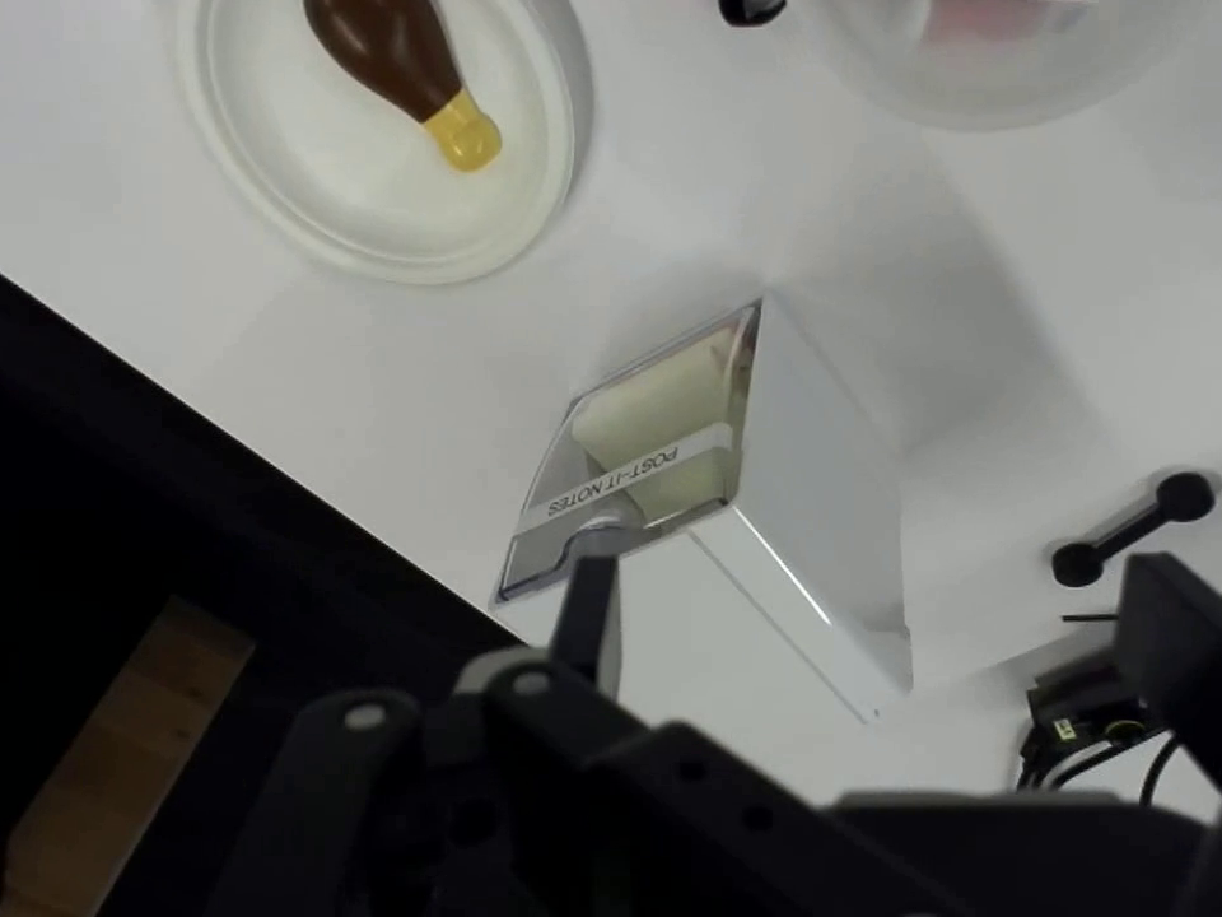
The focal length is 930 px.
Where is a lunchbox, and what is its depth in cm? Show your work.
Location: (985, 78)
Endpoints: (836, 65), (1151, 65)
Span in the image = 1151 − 836 = 315 px
Real span ≈ 9.5 cm
Depth = focal length × real span ÷ span in the image = 930 × 9.5 ÷ 315 = 28.0 cm
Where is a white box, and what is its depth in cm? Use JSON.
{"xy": [754, 561], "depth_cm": 31.7}
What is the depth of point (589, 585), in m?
0.143
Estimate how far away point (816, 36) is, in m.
0.269
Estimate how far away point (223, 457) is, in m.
1.496
